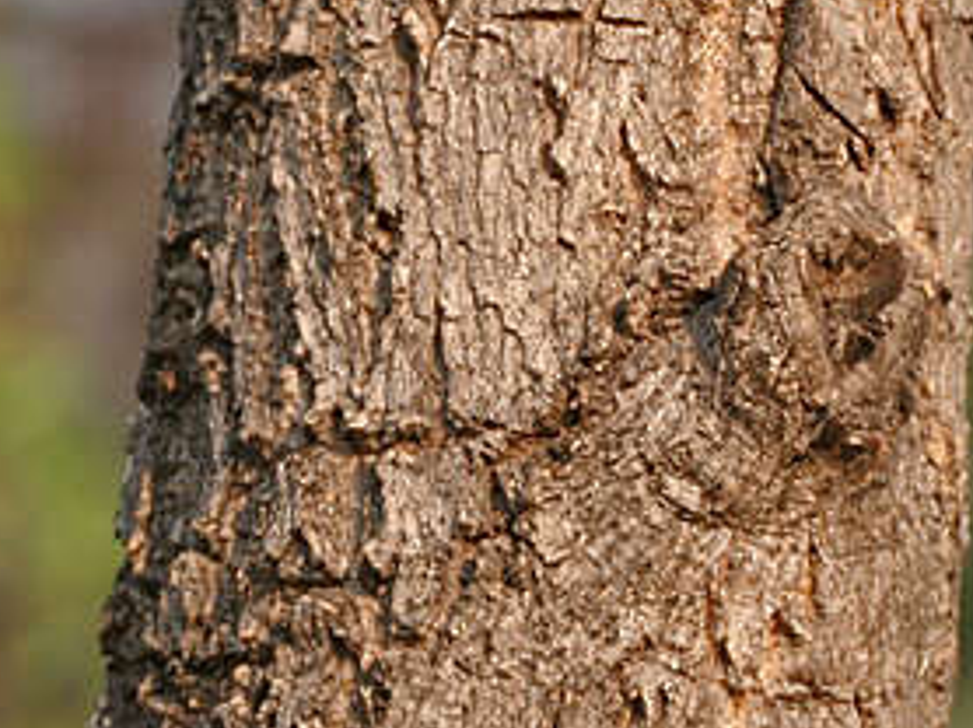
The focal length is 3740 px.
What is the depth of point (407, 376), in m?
0.980
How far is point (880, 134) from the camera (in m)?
0.998
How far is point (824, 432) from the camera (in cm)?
98.4
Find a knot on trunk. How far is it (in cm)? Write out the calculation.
Position in the image: (817, 330)
Endpoints: (785, 467), (845, 187)
Apparent size = sqrt((845 - 785)^2 + (467 - 187)^2) = 286 px
True size ≈ 7.5 cm
Depth = focal length * true size / apparent size = 3740 * 7.5 / 286 = 98.1 cm
